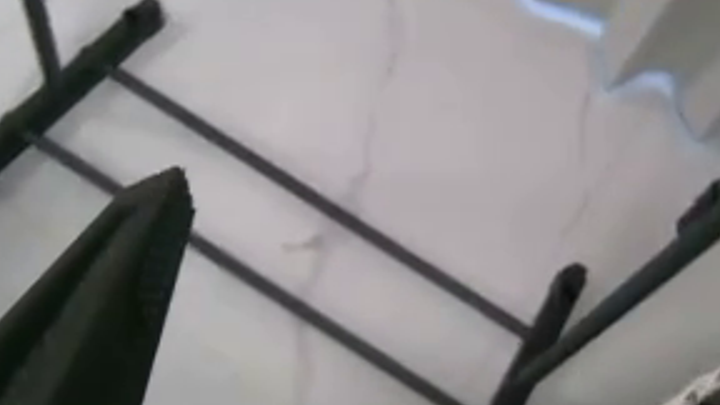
How far does the camera sit from the spot at x=321, y=251?
=> In this image, the depth of the spot at x=321, y=251 is roughly 3.6 feet.
Can you estimate how far the spot at x=318, y=71 is from the spot at x=321, y=251?
=> The spot at x=321, y=251 and the spot at x=318, y=71 are 1.0 feet apart.
Estimate the real-world distance between the spot at x=393, y=81 and the spot at x=506, y=138.
=> distance from the spot at x=393, y=81 to the spot at x=506, y=138 is roughly 0.6 feet
What's the distance from my viewpoint to the spot at x=393, y=81?
=> The distance from the camera to the spot at x=393, y=81 is 4.1 feet.
